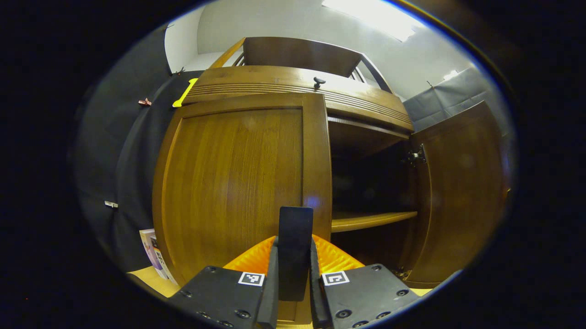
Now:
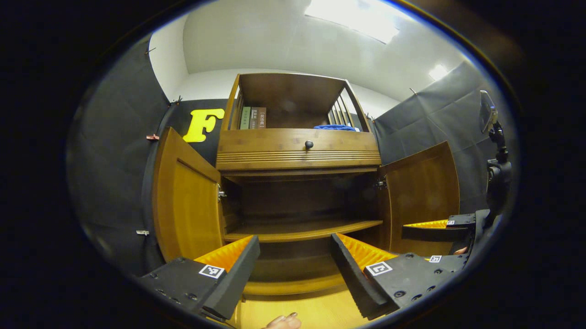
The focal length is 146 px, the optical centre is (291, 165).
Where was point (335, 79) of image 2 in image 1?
[351, 51]
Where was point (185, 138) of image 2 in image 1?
[176, 102]
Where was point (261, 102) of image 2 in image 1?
hidden
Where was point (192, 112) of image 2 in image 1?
[190, 80]
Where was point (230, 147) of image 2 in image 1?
[209, 80]
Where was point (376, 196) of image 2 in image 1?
[405, 179]
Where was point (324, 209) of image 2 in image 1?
hidden
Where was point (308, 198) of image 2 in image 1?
hidden
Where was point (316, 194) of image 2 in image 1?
hidden
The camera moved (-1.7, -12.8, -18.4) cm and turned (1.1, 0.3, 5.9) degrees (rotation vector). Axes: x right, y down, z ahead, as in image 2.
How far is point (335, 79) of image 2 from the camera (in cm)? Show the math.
Match in image 1: (351, 51)
Lens distortion: too large to triangulate
Estimated depth ~ 65.6 cm
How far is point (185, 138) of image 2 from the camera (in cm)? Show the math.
Match in image 1: (176, 102)
Lens distortion: too large to triangulate
Estimated depth ~ 77.6 cm
